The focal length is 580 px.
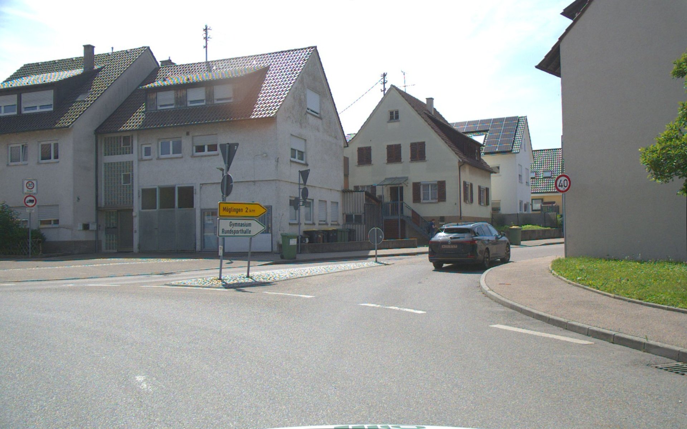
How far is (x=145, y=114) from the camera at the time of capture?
31221 mm

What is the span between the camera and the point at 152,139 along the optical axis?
30220 mm

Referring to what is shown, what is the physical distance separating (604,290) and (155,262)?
700 inches

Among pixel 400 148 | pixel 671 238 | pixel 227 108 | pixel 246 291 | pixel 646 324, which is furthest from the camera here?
pixel 400 148

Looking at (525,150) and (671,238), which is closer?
(671,238)

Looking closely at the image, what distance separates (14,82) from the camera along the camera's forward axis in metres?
36.4

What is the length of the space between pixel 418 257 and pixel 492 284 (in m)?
11.8

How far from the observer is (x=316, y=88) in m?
32.6

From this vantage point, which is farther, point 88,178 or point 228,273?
point 88,178

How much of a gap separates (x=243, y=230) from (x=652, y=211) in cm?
1214

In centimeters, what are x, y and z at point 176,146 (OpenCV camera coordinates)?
(-897, -320, 2999)

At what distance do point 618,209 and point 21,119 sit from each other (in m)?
29.7

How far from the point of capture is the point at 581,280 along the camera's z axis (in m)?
12.9

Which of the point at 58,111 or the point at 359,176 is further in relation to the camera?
the point at 359,176

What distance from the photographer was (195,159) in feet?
96.2

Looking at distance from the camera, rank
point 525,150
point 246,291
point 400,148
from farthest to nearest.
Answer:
1. point 525,150
2. point 400,148
3. point 246,291

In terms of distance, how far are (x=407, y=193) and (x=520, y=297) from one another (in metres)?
28.5

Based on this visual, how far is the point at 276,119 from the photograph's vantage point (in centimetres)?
2785

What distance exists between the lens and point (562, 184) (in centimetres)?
1870

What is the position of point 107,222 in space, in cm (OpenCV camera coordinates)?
(-1313, 59, 3137)

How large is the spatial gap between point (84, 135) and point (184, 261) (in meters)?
11.0

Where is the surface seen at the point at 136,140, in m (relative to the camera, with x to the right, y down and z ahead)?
(-11.22, -3.54, 30.45)

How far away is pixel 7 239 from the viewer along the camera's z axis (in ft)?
92.7
